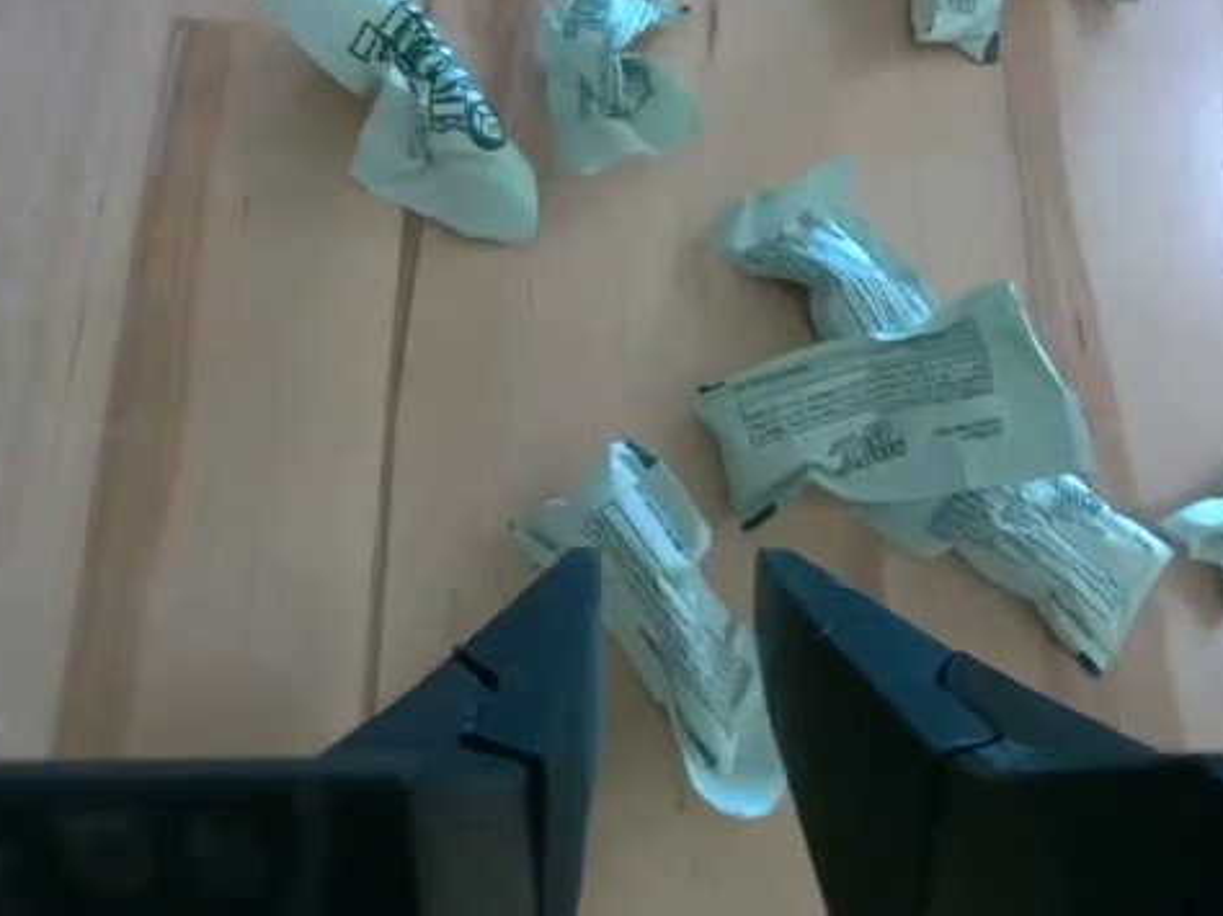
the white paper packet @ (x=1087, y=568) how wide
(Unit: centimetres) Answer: Approximately 2.2 centimeters.
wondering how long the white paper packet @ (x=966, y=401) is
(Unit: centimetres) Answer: Approximately 5.5 centimeters.
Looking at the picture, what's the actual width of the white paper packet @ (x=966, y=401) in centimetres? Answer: Approximately 2.8 centimeters.
